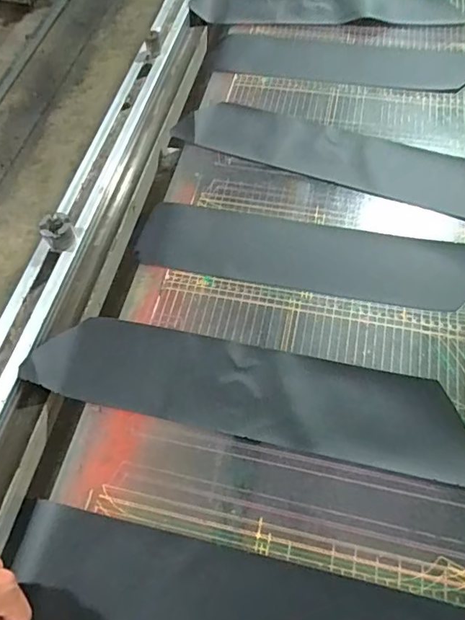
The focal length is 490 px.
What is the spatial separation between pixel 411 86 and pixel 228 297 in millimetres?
433

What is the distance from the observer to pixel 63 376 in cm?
53.3

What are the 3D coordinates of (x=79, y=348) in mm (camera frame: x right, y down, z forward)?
(-171, 43, 550)

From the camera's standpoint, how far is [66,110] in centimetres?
164.6

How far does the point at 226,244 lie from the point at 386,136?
270 mm

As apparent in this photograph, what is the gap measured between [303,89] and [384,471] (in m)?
0.540

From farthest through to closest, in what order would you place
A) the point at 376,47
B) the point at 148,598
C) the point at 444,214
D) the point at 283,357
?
the point at 376,47 → the point at 444,214 → the point at 283,357 → the point at 148,598

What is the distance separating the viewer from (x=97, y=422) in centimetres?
52.3

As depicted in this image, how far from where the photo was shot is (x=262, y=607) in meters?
0.439

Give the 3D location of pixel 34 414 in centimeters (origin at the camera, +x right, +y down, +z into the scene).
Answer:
(-21.2, 11.2, 52.6)

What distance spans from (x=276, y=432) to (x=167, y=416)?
116 millimetres

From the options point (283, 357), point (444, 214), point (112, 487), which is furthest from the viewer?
point (444, 214)

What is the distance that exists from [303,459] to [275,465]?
0.092 ft

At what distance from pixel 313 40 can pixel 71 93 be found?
3.764ft

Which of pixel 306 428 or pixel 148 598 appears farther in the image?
pixel 306 428

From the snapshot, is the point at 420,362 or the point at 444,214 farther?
the point at 444,214

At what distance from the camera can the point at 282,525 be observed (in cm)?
46.7

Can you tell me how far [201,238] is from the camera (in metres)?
0.627

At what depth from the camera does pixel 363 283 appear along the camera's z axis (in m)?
0.582

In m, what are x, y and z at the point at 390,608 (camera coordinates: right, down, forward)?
(0.137, 0.258, 0.431)

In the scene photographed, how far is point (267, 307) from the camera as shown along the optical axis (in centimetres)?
57.5

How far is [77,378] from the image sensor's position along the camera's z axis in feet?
1.745

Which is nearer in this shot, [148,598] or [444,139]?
[148,598]
